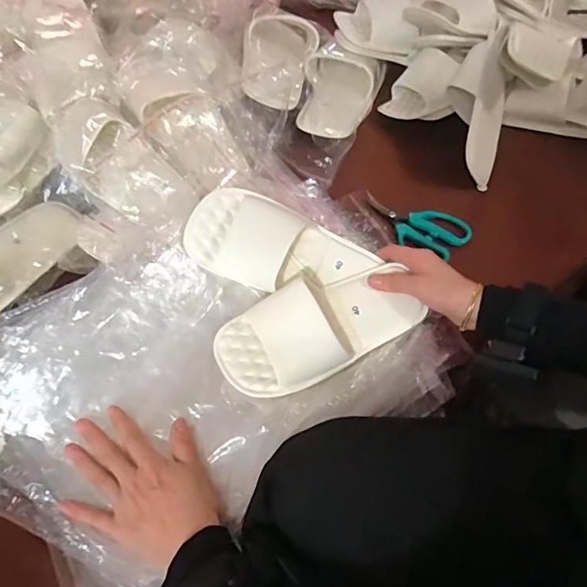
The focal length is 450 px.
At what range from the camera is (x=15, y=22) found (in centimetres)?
72.5

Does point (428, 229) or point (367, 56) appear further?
point (367, 56)

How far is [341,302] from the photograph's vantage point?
497 millimetres

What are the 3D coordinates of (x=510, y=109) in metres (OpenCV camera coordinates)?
(0.338, -0.281, 0.688)

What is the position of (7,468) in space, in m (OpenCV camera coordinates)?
(-0.266, 0.166, 0.435)

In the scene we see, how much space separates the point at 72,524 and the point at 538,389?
1.452ft

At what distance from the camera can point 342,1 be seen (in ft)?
2.852

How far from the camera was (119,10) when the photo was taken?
70.2 cm

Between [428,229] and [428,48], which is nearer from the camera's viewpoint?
[428,229]

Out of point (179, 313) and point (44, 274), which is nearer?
point (179, 313)

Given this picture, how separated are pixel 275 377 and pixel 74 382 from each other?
0.200m

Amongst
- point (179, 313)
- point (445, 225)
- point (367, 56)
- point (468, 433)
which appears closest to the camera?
point (468, 433)

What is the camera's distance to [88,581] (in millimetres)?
383

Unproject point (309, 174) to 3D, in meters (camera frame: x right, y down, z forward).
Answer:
(0.026, -0.167, 0.655)

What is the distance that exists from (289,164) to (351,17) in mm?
305

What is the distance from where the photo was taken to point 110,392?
476 mm

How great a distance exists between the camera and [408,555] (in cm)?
35.9

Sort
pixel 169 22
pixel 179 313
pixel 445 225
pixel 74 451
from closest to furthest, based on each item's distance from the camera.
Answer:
pixel 74 451 < pixel 179 313 < pixel 445 225 < pixel 169 22

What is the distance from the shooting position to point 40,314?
46.8cm

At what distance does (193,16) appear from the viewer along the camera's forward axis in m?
0.665

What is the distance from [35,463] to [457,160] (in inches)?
26.49

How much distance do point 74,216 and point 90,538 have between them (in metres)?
0.415
